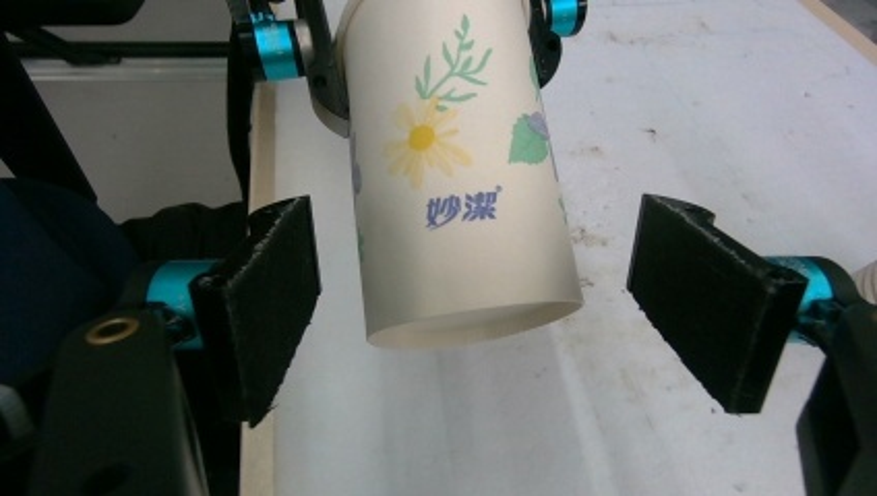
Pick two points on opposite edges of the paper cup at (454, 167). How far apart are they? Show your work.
True span ≈ 4.2 cm
Opposite edges: (355, 178), (551, 158)
Span in pixels = √((551 − 355)² + (178 − 158)²) = 197 px
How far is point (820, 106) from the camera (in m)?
0.351
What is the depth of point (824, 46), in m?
0.402
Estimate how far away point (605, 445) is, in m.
0.197
